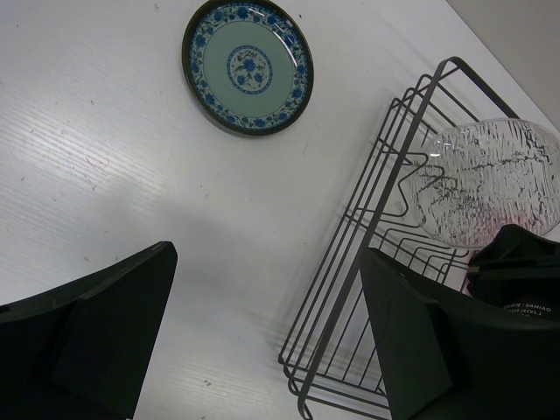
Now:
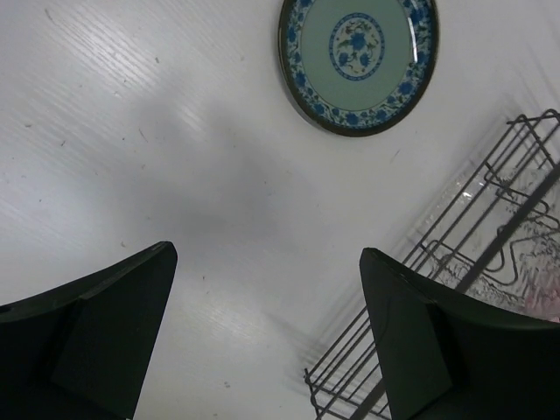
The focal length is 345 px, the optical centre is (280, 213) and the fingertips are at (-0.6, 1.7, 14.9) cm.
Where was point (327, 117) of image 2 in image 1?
[239, 124]
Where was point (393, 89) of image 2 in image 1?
[287, 96]
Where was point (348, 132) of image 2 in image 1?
[259, 132]
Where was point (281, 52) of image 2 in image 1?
[188, 80]
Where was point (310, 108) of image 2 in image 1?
[223, 119]
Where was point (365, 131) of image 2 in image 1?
[272, 130]
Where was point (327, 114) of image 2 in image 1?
[238, 122]
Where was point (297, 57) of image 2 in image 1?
[203, 83]
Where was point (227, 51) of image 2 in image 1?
[148, 87]
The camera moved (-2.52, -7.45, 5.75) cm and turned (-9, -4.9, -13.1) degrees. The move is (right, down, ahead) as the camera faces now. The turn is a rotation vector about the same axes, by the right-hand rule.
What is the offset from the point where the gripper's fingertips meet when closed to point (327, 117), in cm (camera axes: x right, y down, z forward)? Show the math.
Same point in image 1: (239, 124)
Lens distortion: small
Without the rotation = (239, 124) rotated by (9, 4.9, 13.1) degrees = (296, 60)
Disparity in y = 60 - 117 = -57 px
Pixels from centre = 60 - 213 = -153 px
Depth = (focal length · move down - pixels from centre · move ahead) / disparity = (345 · (-7.45) - (-153) · 5.75) / (-57) = (-2570.25 - (-879.75)) / (-57) = -1690.5 / (-57) = 29.7 cm
Right of the camera = (x - centre x) · depth / focal length = (327 - 280) · 29.7 / 345 = 4.0 cm
Down from the camera = (y - centre y) · depth / focal length = (117 - 213) · 29.7 / 345 = -8.3 cm
From the fingertips = (right, down, depth) - fingertips = (4.0, -8.3, 29.7) - (-0.6, 1.7, 14.9) = (4.6, -10.0, 14.8) cm
Between the fingers? no
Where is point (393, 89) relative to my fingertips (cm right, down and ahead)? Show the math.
Same point in image 1: (287, 96)
Lens distortion: small
Without the rotation = (287, 96) rotated by (9, 4.9, 13.1) degrees = (353, 39)
Disparity in y = 39 - 89 = -50 px
Pixels from centre = 39 - 213 = -174 px
Depth = (focal length · move down - pixels from centre · move ahead) / disparity = (345 · (-7.45) - (-174) · 5.75) / (-50) = (-2570.25 - (-1000.5)) / (-50) = -1569.75 / (-50) = 31.4 cm
Right of the camera = (x - centre x) · depth / focal length = (393 - 280) · 31.4 / 345 = 10.3 cm
Down from the camera = (y - centre y) · depth / focal length = (89 - 213) · 31.4 / 345 = -11.3 cm
From the fingertips = (right, down, depth) - fingertips = (10.3, -11.3, 31.4) - (-0.6, 1.7, 14.9) = (10.9, -13.0, 16.5) cm
Between the fingers? no
